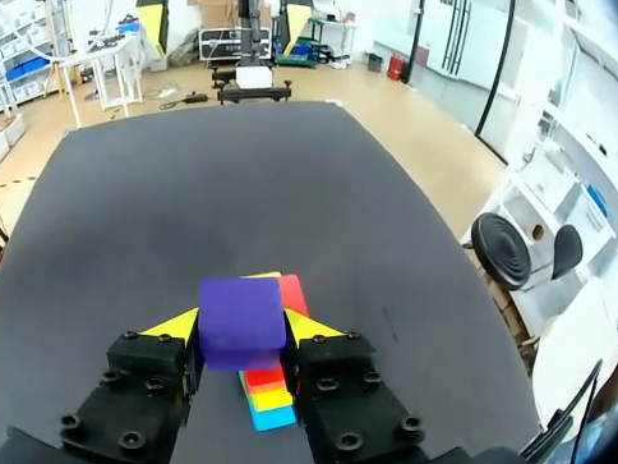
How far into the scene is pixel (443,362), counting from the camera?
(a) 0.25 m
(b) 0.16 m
a

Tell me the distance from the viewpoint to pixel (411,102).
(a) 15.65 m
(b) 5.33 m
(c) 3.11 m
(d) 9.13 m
c

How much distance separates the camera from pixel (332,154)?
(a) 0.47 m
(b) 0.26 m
a

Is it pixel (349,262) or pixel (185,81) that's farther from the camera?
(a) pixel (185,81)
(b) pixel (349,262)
a

